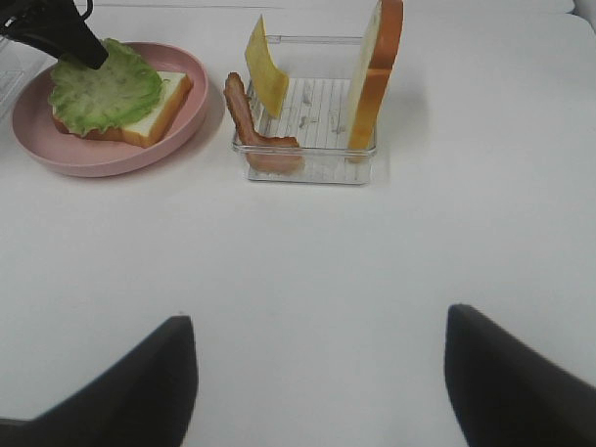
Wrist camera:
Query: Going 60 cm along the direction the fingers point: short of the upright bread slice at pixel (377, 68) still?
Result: no
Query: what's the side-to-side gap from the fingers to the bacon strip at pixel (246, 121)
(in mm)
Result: left 56
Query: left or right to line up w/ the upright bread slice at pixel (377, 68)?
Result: right
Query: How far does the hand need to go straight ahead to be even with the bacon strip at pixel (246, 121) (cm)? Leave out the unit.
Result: 35.7
